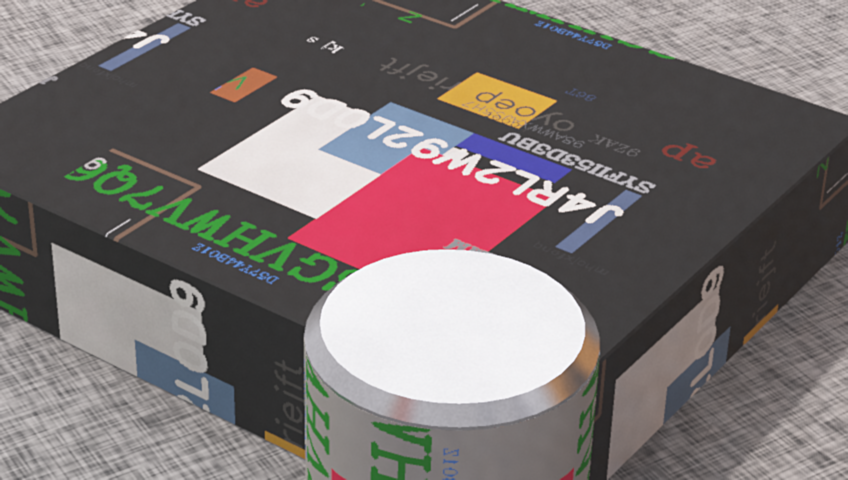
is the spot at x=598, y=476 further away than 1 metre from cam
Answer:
no
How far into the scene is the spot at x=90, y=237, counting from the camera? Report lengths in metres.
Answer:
0.638
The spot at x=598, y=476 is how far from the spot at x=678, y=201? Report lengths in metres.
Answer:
0.102
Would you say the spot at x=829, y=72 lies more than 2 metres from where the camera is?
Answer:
no
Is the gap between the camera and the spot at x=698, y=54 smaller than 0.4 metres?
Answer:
no
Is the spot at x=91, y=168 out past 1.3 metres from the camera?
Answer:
no
